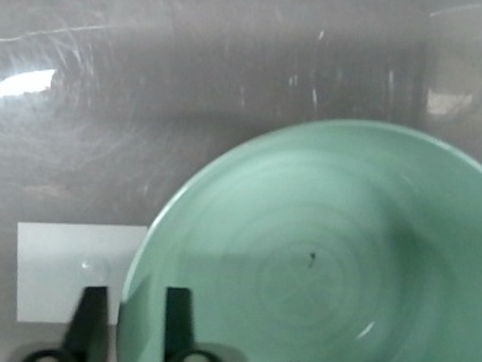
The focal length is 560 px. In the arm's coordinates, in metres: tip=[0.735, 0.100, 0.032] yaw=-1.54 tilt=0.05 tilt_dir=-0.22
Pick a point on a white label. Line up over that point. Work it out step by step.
White label: pixel (64, 270)
Spot straight below the gripper: (134, 342)
Offset right in the picture: about -0.026 m
Offset up in the picture: about 0.013 m
Picture right, in the arm's axes = (cos(yaw), sin(yaw)) = (cos(-1.54), sin(-1.54)) = (0.031, -1.000)
Picture up, in the arm's axes = (-sin(yaw), cos(yaw)) = (1.000, 0.031)
Move = offset right * picture right + offset up * picture up = -0.026 * (0.031, -1.000) + 0.013 * (1.000, 0.031) = (0.012, 0.026) m
New position = tip + move = (0.735, 0.100) + (0.012, 0.026) = (0.747, 0.126) m
Length of the move = sqrt(0.012^2 + 0.026^2) = 0.029 m
Already lined up (within 0.02 m)? 0.029 >= 0.02, so no
